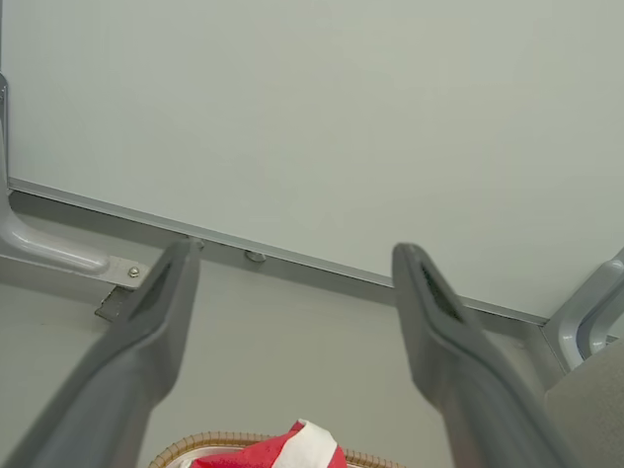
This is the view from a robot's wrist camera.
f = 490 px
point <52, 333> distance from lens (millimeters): 592
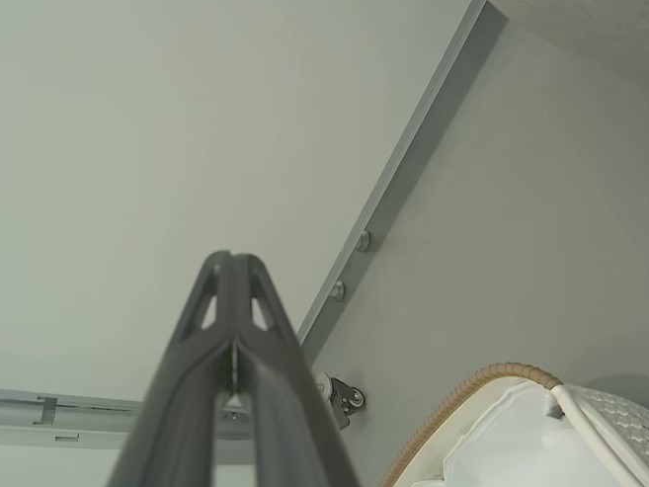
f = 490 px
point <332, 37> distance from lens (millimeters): 612
